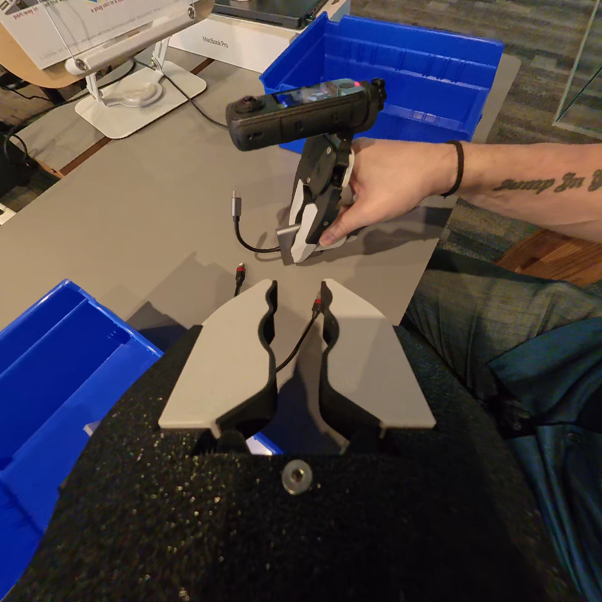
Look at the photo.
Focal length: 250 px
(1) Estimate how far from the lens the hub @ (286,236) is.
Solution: Roughly 303 mm.
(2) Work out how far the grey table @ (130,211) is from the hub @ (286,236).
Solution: My estimate is 267 mm.
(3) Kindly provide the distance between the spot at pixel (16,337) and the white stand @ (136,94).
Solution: Around 522 mm.
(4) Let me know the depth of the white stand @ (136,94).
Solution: That's 493 mm.
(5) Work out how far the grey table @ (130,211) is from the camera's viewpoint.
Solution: 389 mm or so.
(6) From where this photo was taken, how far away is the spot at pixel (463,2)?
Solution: Roughly 2315 mm from the viewpoint.
